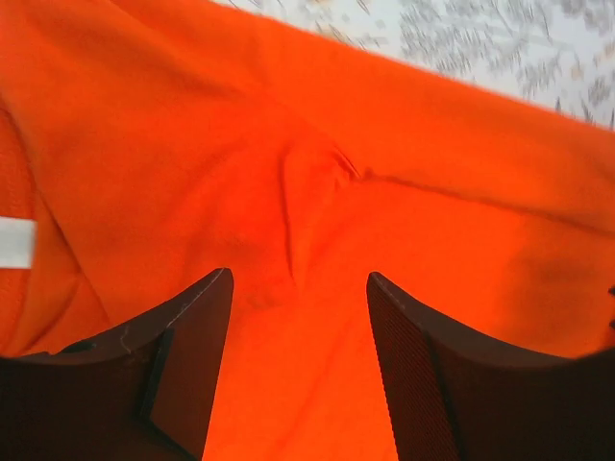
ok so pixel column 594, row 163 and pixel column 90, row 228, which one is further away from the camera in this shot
pixel column 594, row 163

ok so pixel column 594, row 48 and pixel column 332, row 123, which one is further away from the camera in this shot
pixel column 594, row 48

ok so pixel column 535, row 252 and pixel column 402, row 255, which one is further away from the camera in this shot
pixel column 535, row 252

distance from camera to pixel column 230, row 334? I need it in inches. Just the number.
10

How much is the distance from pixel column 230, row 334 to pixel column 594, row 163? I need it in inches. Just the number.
14

